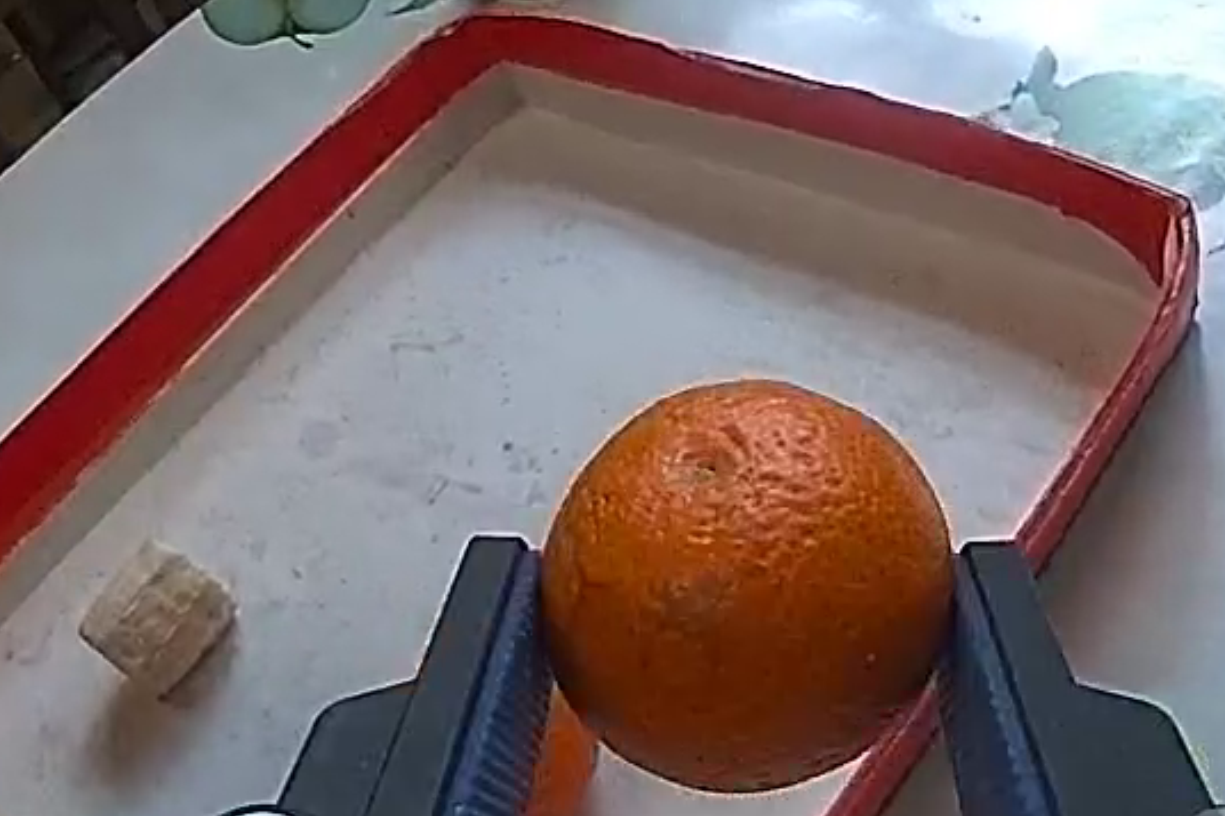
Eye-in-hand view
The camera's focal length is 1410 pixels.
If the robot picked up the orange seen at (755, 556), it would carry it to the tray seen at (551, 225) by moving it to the left in the frame.
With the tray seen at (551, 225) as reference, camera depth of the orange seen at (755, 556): closer.
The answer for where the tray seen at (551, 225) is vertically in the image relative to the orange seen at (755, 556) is up.
